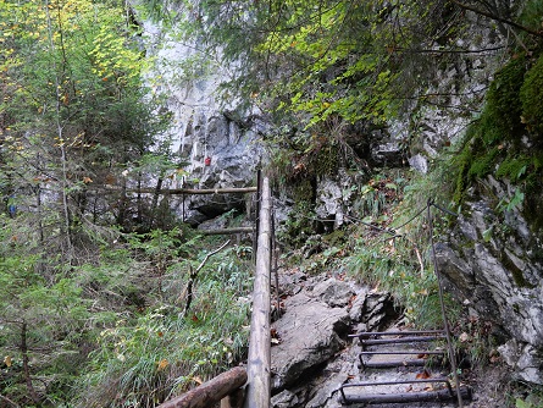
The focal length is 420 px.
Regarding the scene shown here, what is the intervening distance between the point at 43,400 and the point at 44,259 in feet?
7.11

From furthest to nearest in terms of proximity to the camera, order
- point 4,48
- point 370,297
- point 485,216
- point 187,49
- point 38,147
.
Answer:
point 187,49
point 4,48
point 38,147
point 370,297
point 485,216

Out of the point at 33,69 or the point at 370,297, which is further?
the point at 33,69

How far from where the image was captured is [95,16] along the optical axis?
874 centimetres

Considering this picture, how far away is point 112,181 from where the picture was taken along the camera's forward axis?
7.18 m

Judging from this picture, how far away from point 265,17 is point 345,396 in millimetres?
3784

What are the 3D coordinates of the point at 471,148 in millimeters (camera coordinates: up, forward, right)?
(449, 3617, 1613)

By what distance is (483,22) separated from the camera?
4.64 metres

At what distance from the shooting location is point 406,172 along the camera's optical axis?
7271 millimetres

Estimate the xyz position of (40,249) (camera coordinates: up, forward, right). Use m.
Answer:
(-0.72, 6.28, -3.64)

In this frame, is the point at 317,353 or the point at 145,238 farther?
the point at 145,238

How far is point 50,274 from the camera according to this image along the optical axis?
6.05 metres

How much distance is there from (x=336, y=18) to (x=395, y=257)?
302cm

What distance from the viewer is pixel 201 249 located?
796cm

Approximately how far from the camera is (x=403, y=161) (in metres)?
7.53

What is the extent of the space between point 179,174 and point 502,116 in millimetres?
5457

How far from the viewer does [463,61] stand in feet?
17.6

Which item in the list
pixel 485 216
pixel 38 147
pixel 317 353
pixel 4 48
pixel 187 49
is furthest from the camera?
pixel 187 49

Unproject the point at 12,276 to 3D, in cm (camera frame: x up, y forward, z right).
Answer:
(-75, 405, -266)

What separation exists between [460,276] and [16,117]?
7438mm

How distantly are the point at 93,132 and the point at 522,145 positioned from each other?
6437 millimetres

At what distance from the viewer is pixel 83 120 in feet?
22.7

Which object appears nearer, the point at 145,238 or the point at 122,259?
the point at 122,259
